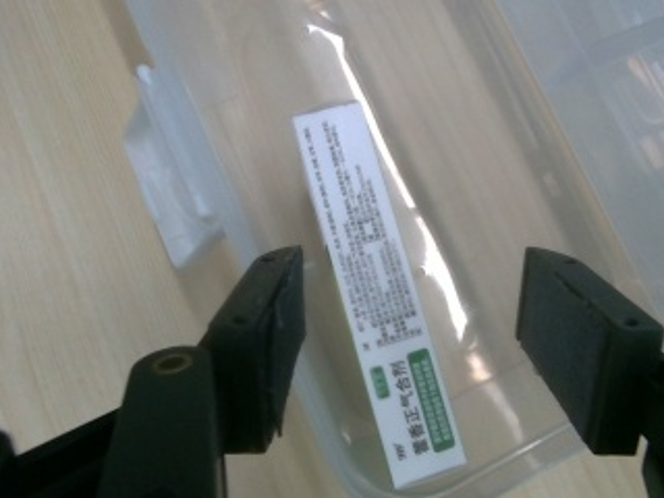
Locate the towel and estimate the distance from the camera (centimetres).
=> I can't tell, because I don't see any towel.
Estimate, in the real 3D scene, the distance from the carton at x=372, y=301 to the spot at pixel x=619, y=262. Round it.
=> They're about 19 cm apart.
